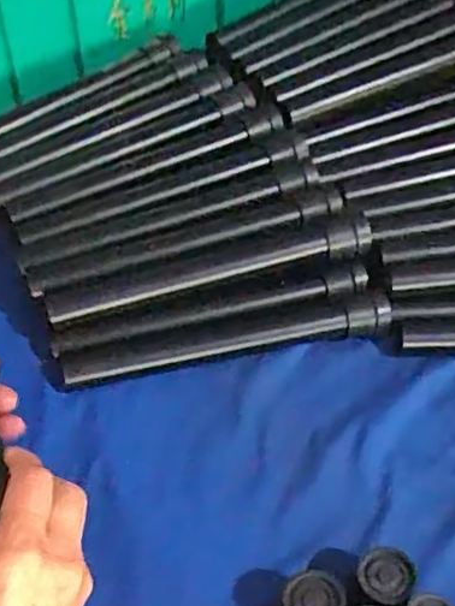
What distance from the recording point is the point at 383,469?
46.3cm

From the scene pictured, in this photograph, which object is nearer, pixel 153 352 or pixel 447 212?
pixel 153 352

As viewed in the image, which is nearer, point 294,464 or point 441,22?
point 294,464

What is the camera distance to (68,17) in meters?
0.688

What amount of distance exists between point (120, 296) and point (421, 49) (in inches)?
14.65

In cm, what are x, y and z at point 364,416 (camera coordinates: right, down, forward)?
(9.9, 8.3, 49.4)

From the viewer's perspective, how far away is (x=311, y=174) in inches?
23.58

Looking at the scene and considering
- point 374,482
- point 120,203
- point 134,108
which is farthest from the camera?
point 134,108

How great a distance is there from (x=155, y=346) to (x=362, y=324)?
0.514 feet

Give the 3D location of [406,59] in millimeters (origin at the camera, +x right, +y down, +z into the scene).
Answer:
(160, -209, 680)

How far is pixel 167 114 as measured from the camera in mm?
654

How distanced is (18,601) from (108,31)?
21.62 inches

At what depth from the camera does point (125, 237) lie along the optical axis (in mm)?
552

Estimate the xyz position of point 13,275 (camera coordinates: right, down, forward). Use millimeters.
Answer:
(-166, -17, 564)

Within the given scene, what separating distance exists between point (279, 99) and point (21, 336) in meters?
0.301

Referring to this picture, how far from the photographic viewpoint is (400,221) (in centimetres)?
57.9

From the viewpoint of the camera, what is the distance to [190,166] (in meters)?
0.612

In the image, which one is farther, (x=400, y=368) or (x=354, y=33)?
(x=354, y=33)

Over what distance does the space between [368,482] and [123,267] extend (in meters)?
0.236

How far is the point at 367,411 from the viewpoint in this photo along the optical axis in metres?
0.497

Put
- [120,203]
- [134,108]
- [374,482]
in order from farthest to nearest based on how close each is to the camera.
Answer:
[134,108] → [120,203] → [374,482]

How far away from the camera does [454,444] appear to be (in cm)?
47.9

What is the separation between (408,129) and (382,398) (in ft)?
0.866
